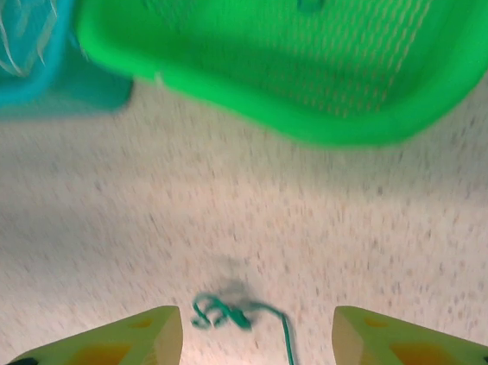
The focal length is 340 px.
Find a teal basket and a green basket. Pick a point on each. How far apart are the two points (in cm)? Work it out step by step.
Teal basket: pixel (13, 65), depth ≈ 39.1 cm
Green basket: pixel (363, 68), depth ≈ 25.2 cm
Difference across the image ≈ 36.7 cm
Depth difference = 39.1 − 25.2 = 13.9 cm
Total distance = √(difference across the image² + depth difference²) = √(36.7² + 13.9²) = 39.2 cm
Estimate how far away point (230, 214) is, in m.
0.27
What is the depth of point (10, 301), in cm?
33.6
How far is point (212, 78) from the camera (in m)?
0.18
